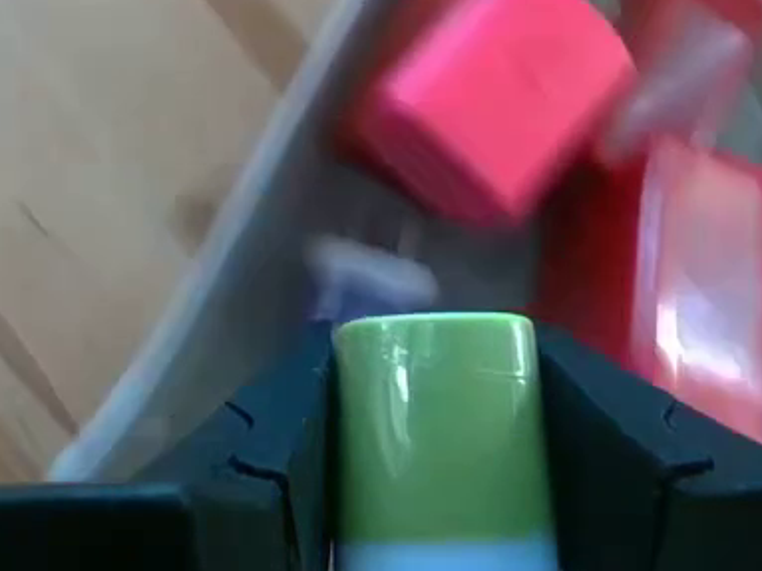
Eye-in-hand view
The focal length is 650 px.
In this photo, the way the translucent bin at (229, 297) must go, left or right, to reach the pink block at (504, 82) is right.
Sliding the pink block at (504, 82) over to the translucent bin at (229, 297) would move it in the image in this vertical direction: down.
